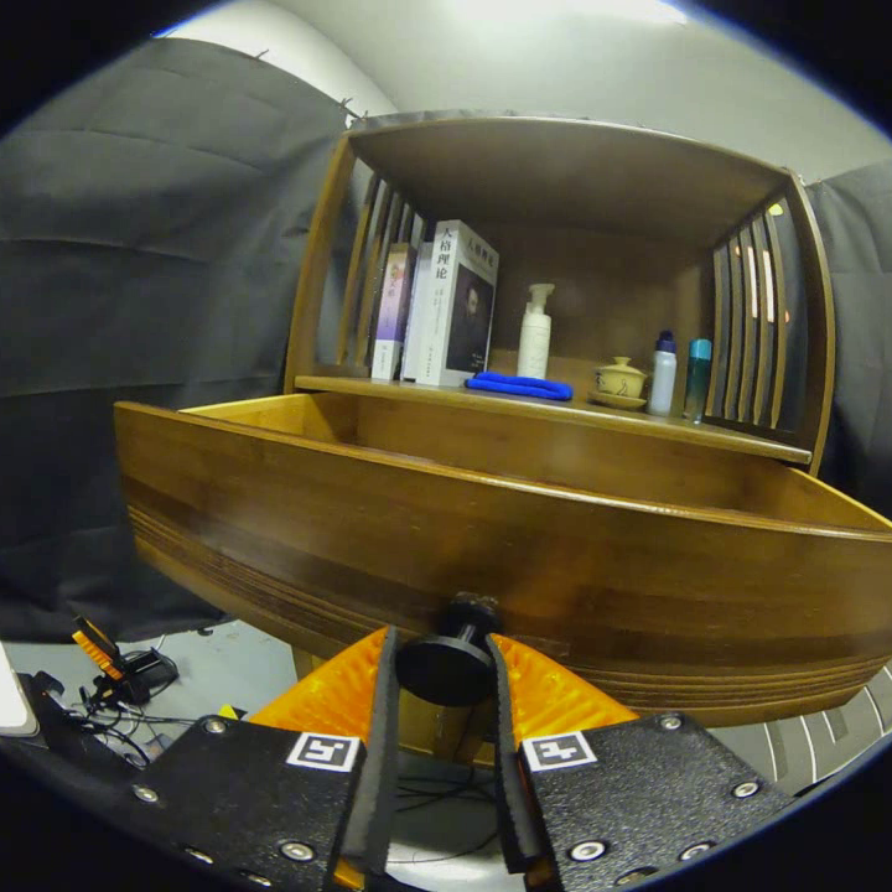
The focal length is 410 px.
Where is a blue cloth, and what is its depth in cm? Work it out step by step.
Location: (496, 379)
Edge pixels: (471, 379), (572, 393)
Size in the image = √((572 − 471)² + (393 − 379)²) = 102 px
Physical size ≈ 13.9 cm
Depth = focal length × physical size / size in the image = 410 × 13.9 / 102 = 55.9 cm
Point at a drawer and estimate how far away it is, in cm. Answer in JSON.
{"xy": [683, 568], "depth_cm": 12.4}
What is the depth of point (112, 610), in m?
0.732
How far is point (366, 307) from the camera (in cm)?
52.6
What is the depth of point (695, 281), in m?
0.541
